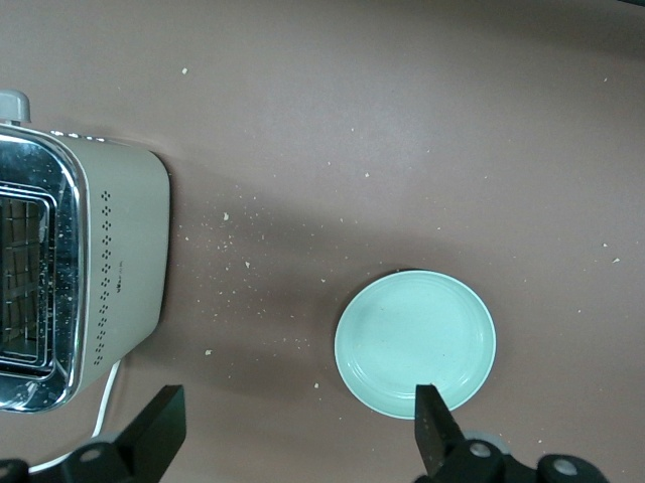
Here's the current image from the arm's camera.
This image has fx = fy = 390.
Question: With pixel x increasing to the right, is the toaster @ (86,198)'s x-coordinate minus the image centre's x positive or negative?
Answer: Negative.

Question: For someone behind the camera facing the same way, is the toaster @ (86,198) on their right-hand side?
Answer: No.

